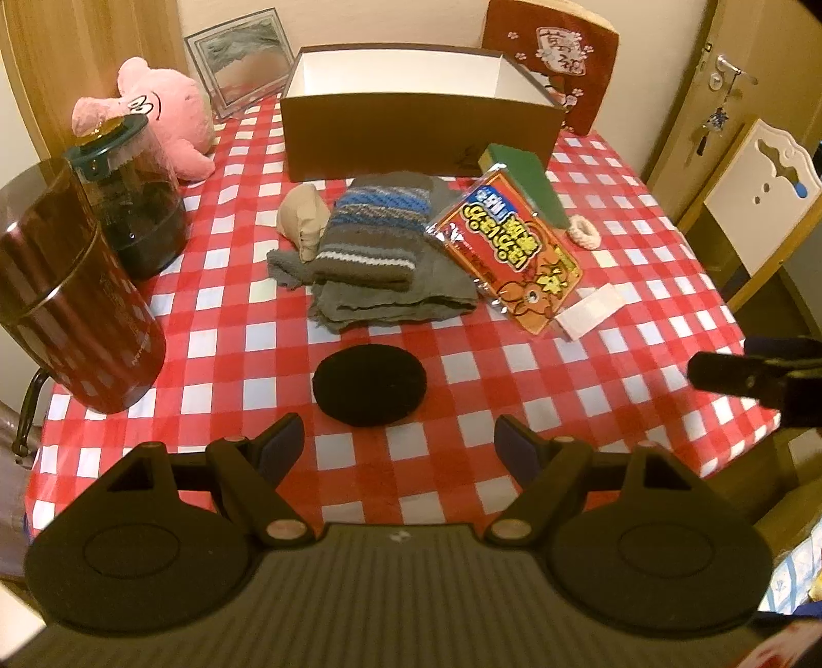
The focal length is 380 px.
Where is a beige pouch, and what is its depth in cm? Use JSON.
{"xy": [303, 214], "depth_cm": 35.0}
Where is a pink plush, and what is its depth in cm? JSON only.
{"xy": [167, 96], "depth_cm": 35.7}
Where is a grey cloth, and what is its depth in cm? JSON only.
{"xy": [441, 293], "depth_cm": 32.3}
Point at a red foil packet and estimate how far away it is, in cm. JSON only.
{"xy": [518, 260], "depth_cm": 34.4}
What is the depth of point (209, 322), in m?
0.33
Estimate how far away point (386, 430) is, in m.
0.28
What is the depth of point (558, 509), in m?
0.07
